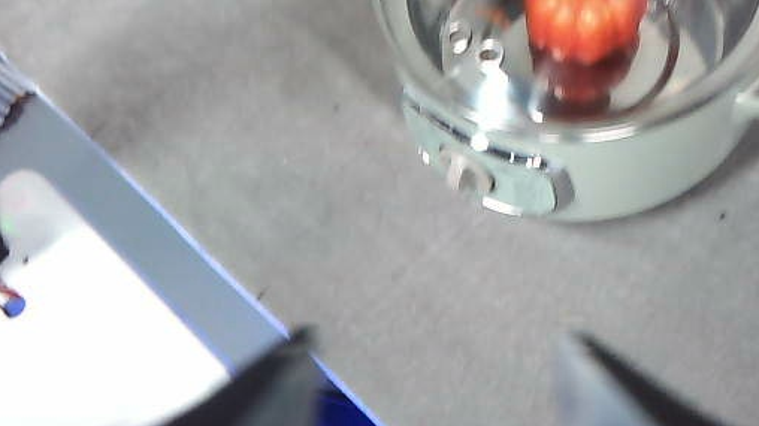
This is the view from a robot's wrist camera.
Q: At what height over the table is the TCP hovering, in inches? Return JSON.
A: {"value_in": 12.6}
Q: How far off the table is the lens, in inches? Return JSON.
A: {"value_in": 17.8}
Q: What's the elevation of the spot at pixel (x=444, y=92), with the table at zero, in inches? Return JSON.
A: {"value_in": 5.1}
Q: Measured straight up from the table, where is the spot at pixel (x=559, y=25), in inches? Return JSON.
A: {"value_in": 3.7}
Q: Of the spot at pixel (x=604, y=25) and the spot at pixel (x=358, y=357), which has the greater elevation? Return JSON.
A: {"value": "spot at pixel (x=604, y=25)"}
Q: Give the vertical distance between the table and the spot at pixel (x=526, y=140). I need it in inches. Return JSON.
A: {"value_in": 5.1}
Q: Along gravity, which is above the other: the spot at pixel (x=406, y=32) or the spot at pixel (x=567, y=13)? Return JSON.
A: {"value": "spot at pixel (x=406, y=32)"}
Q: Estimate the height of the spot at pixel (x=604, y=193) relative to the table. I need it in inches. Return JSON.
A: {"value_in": 2.8}
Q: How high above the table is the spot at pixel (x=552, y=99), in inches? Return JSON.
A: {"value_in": 0.7}
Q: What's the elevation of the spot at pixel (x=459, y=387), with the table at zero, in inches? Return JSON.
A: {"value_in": 0.0}
